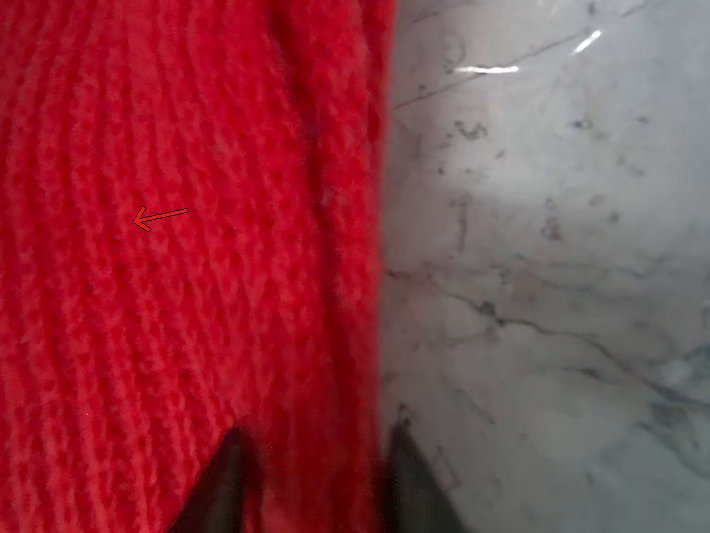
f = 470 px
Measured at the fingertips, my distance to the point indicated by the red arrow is 6.6 cm.
